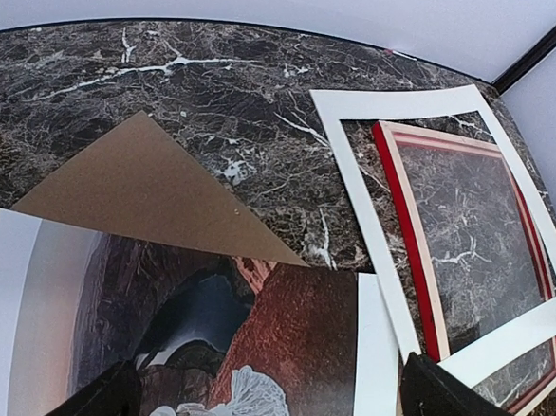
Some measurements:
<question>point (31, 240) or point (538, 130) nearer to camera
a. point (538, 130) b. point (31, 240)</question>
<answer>b</answer>
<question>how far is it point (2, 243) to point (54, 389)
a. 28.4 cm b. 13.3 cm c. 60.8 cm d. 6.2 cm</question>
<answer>b</answer>
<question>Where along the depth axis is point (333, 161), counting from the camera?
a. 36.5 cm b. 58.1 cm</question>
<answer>a</answer>
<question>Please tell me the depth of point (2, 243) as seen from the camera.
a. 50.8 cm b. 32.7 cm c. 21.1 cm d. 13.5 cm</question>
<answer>c</answer>
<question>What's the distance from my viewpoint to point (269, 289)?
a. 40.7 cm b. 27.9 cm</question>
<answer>b</answer>
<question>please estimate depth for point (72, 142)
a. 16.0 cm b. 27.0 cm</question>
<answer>b</answer>
